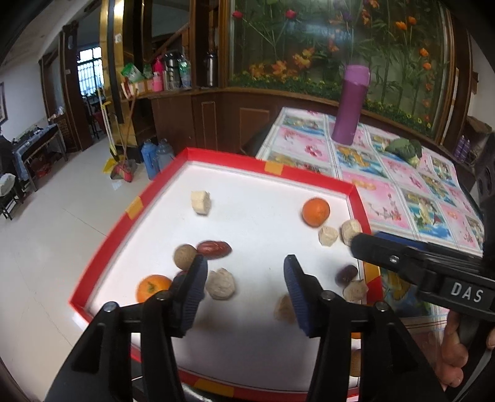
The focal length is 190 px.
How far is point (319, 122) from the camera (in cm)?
53.3
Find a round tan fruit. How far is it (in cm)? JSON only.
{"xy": [185, 256], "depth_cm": 15.0}
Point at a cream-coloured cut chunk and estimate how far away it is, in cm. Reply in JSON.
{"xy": [201, 203], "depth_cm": 19.7}
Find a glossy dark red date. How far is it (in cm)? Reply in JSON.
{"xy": [214, 249], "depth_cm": 16.7}
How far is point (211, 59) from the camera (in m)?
1.123
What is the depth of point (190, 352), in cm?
11.0
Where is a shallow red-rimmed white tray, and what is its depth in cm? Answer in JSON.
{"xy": [198, 158], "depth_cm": 27.8}
